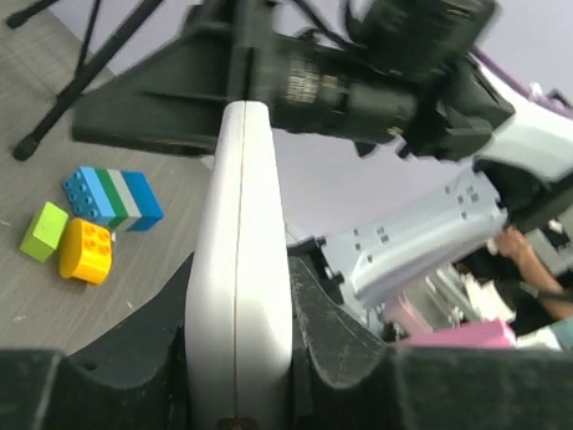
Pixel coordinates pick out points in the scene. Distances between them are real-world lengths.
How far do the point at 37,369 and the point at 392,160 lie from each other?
866 millimetres

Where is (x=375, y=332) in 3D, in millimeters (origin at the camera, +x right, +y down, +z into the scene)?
(154, 204, 958)

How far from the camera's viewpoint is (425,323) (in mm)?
1052

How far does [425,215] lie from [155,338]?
536 mm

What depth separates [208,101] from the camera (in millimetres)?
275

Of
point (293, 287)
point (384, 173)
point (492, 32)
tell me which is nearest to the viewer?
point (293, 287)

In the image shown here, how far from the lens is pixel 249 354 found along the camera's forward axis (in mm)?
84

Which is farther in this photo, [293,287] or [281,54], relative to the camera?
[281,54]

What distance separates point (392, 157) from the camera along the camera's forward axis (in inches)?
34.38

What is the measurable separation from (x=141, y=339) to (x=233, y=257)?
0.021m

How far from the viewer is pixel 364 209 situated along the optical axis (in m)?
0.925

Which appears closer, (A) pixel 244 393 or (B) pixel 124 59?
(A) pixel 244 393

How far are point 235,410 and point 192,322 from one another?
0.015 m

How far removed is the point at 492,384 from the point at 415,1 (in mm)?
285

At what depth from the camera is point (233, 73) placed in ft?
0.904

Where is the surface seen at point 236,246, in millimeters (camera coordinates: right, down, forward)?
(-9, 6, 97)

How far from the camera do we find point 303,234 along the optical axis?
0.958 meters

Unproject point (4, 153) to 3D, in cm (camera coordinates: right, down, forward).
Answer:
(-28.8, -6.3, 52.6)

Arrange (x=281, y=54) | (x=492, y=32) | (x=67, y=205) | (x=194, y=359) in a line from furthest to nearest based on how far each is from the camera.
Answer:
(x=492, y=32) > (x=67, y=205) > (x=281, y=54) > (x=194, y=359)

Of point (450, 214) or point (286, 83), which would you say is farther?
point (450, 214)

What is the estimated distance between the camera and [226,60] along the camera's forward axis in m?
0.281

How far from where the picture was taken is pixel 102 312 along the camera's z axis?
0.511 meters

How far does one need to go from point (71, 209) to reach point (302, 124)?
0.334 meters
